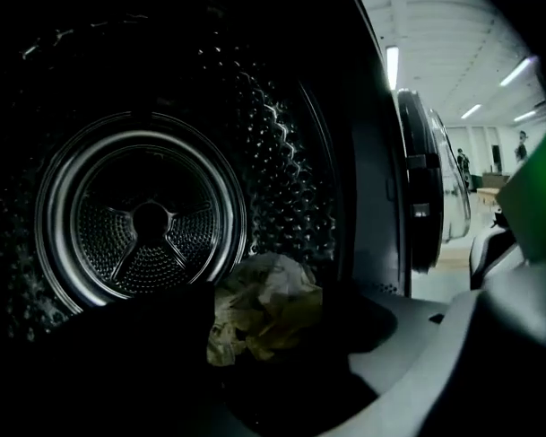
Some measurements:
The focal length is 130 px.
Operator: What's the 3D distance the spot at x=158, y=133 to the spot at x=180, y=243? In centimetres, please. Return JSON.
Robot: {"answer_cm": 31.8}
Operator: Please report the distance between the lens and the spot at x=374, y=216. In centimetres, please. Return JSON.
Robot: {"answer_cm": 16.7}
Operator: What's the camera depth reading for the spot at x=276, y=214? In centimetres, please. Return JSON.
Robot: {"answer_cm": 38.2}
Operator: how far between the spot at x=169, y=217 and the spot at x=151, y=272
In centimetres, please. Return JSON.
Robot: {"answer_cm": 15.4}
